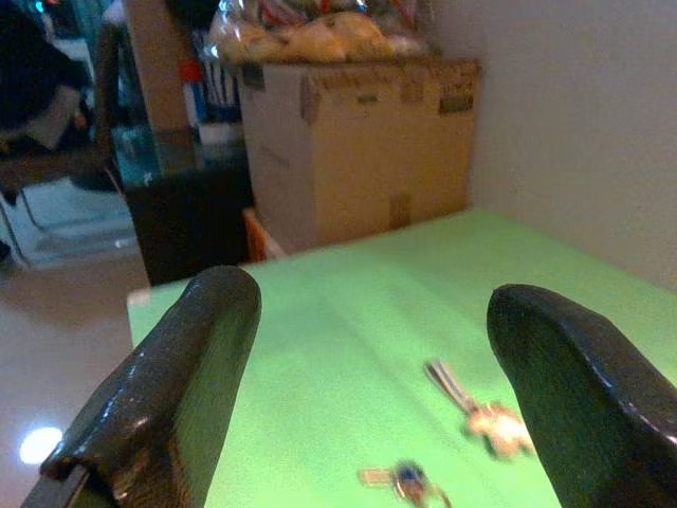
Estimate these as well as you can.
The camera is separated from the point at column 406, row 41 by 27.2 in.
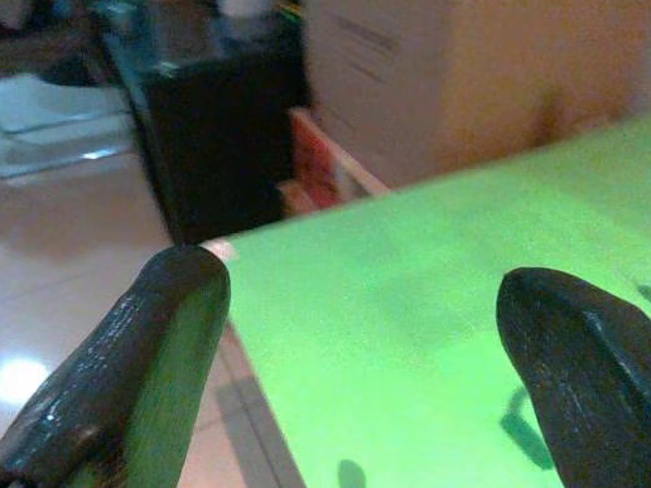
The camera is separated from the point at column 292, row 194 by 36.8 in.
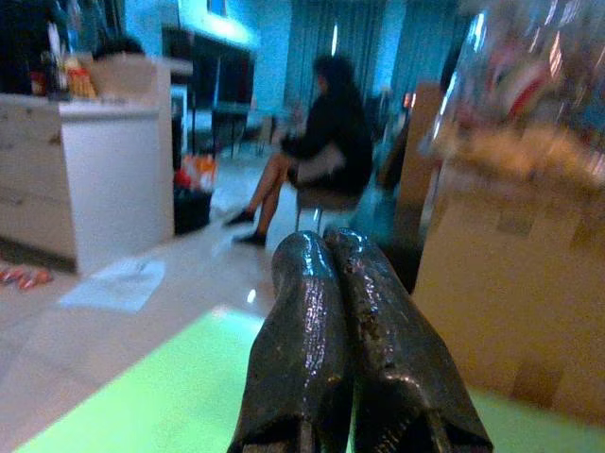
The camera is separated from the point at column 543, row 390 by 18.4 in.
